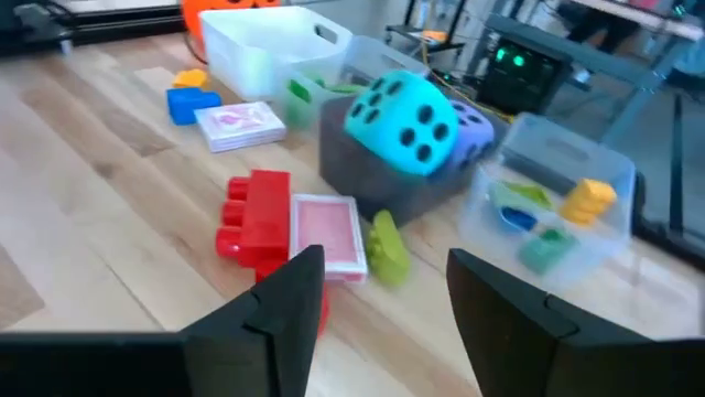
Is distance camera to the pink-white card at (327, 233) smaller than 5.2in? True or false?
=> false
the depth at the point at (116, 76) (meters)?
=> It's about 0.484m away.
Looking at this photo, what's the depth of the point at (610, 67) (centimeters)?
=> 255.4cm, roughly.
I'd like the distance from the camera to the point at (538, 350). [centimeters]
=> 6.2cm from the camera.
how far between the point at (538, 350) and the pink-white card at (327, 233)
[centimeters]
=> ~26.8cm
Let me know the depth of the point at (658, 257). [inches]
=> 16.7in.
